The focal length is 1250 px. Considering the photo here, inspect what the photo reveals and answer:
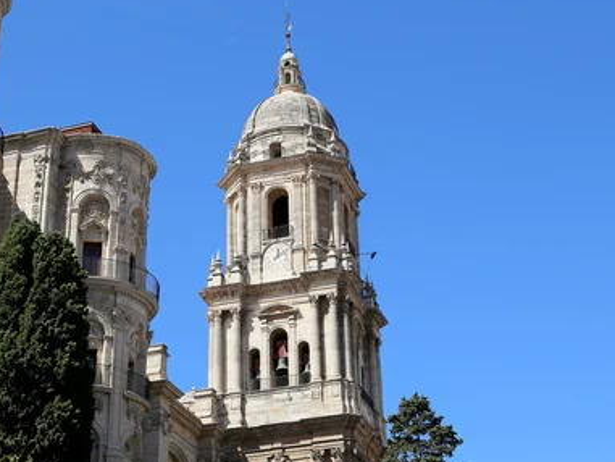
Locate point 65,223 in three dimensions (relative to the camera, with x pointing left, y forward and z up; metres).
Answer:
(7.77, 39.89, 0.23)

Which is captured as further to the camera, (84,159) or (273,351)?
(273,351)

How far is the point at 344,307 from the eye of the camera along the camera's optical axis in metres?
53.0

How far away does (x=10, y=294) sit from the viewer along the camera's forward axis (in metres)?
29.8

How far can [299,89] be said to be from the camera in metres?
62.7

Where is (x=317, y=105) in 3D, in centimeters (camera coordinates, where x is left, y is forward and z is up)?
(-47, 6062, 609)

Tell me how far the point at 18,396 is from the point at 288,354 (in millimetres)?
25709

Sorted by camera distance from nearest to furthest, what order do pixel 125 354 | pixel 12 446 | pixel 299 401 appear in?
pixel 12 446 → pixel 125 354 → pixel 299 401

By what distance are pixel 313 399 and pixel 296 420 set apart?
119cm

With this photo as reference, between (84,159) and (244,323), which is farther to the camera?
(244,323)

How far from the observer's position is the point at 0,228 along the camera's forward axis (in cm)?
3942

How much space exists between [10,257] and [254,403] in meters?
23.5

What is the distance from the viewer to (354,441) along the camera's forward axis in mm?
49626

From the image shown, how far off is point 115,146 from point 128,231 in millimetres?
2950

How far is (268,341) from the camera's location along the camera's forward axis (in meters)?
53.6

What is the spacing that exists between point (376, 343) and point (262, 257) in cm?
651

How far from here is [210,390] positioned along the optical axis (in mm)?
52045

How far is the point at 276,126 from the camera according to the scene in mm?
58765

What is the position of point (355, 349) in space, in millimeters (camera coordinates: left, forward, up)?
(-2078, 53646, -5093)

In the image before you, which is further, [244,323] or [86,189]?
[244,323]

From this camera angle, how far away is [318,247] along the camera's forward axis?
5425 cm

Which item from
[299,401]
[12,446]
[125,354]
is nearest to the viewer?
[12,446]

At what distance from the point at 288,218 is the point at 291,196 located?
44.2 inches
